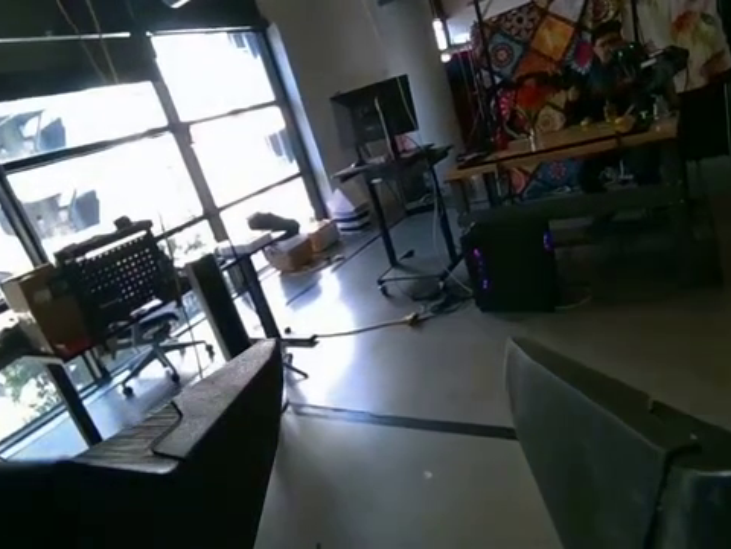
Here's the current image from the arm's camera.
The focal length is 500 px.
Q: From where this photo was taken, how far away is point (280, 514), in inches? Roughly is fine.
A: ~77 in
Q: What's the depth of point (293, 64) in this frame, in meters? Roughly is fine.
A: ~5.28 m
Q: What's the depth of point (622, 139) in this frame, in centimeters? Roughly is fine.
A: ~245 cm
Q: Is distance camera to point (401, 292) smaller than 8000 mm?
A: Yes
